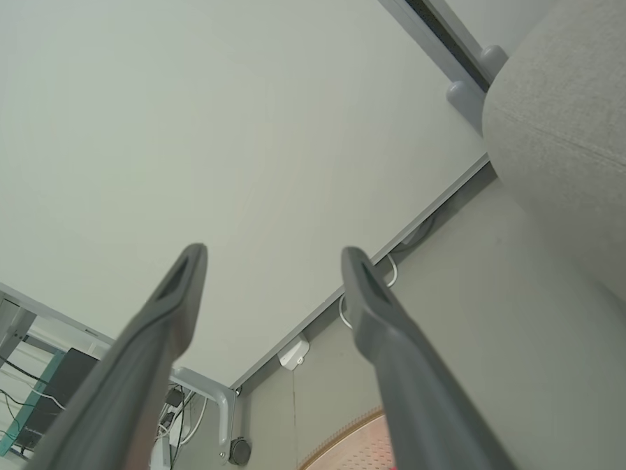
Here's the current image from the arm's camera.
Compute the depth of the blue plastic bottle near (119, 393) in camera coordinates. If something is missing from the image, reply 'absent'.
absent
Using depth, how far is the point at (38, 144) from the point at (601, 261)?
About 85.2cm apart.
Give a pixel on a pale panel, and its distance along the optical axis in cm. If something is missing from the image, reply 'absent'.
(147, 129), 61.8cm
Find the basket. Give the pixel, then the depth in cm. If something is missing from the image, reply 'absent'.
(346, 456), 52.7cm
